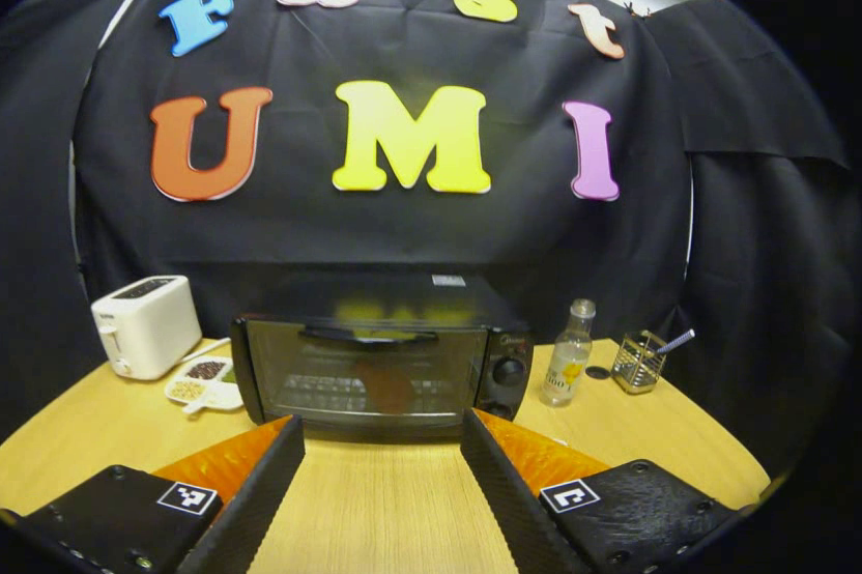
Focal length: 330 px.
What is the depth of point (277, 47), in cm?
56.2
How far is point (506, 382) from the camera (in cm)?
31.4
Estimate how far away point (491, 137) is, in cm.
64.6
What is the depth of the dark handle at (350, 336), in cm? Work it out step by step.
Physical span ≈ 13.5 cm
Opposite edges: (299, 334), (436, 340)
Span in the image = sqrt((436 - 299)^2 + (340 - 334)^2) = 137 px
Depth = focal length * physical span / span in the image = 330 * 13.5 / 137 = 32.5 cm
